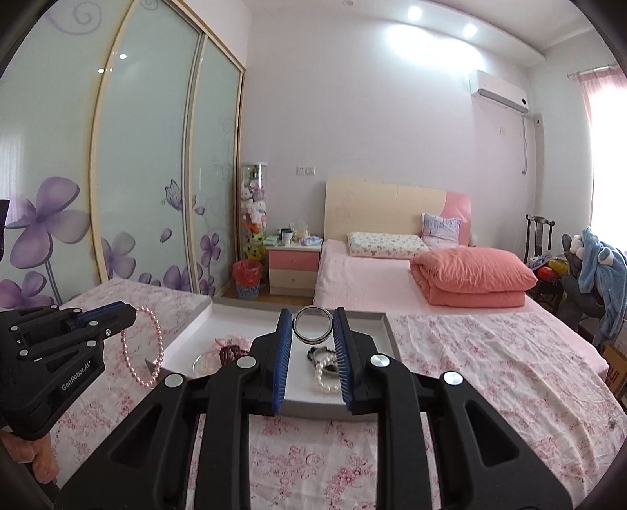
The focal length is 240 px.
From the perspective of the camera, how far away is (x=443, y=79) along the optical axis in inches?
70.14

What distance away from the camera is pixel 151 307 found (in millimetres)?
424

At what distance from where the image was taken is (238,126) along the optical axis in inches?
81.88

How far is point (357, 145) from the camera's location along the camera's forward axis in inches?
82.39

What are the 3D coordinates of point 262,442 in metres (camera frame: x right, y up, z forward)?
(-0.051, -0.192, 0.188)

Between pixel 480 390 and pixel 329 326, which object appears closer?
pixel 329 326

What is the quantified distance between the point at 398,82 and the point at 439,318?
2.42m

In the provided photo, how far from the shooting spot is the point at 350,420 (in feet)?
0.71

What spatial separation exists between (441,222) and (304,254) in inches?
51.16

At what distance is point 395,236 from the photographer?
6.787ft

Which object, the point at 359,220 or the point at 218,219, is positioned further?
the point at 359,220

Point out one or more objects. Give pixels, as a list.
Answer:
- pink pearl bracelet (143, 347)
- silver bangle (312, 324)

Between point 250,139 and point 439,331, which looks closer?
point 439,331

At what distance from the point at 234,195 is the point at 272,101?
1.03 m

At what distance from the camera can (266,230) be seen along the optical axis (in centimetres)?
237.1

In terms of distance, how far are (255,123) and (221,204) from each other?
905 millimetres

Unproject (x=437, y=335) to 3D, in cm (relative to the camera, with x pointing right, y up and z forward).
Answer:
(22.6, -14.6, 38.0)

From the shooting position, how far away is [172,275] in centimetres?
138.5
